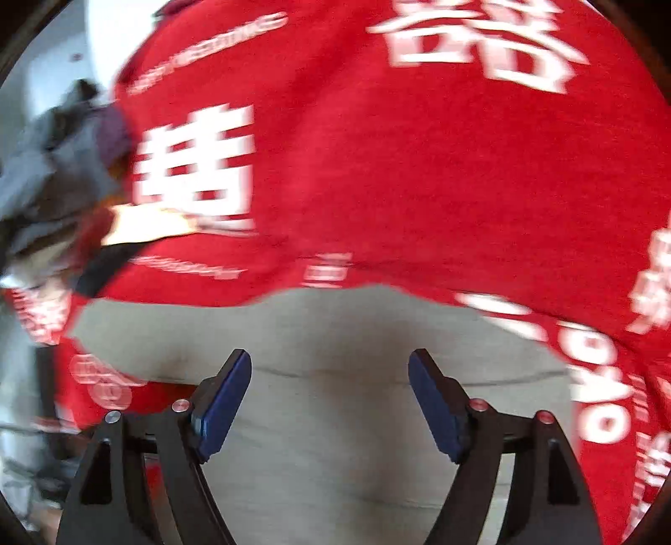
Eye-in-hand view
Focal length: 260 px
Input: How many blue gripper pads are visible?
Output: Two blue pads
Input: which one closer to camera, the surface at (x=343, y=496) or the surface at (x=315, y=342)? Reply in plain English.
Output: I'd say the surface at (x=343, y=496).
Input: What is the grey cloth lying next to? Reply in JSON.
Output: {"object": "grey cloth", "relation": "next to", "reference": "red cloth with white lettering"}
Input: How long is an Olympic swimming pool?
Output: An Olympic swimming pool is 50 metres long.
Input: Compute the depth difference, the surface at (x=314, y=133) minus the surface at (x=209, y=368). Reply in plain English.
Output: Estimated 4.1cm.
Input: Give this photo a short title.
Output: Gripper Over Red and Grey Fabric
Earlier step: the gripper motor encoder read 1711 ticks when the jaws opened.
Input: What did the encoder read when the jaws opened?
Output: The encoder read 1711 ticks.
